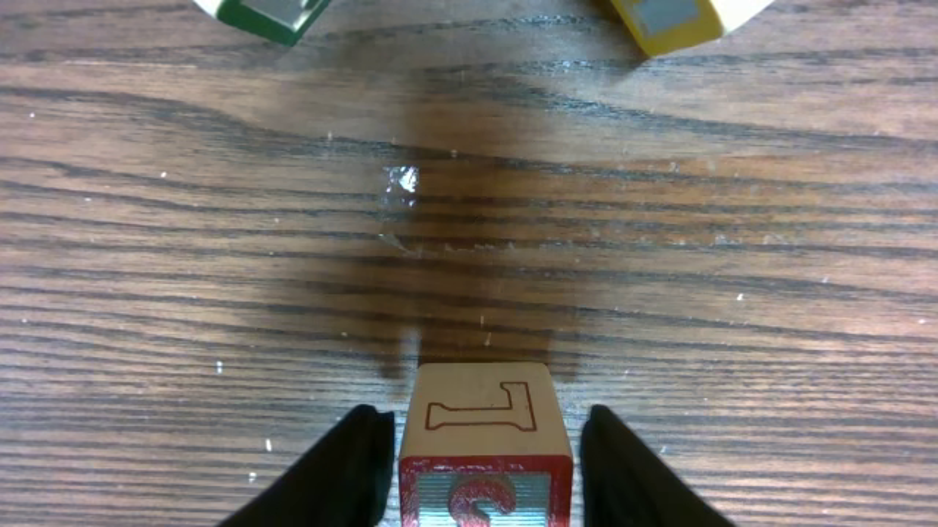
### How far are you from the cube at column 487, row 458? Measure from the fingertips. [cm]
1.9

